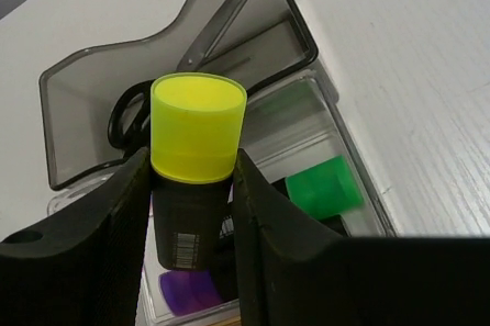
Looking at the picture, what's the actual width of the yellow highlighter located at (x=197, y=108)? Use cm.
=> ~2.3 centimetres
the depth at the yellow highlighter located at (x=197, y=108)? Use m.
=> ~0.112 metres
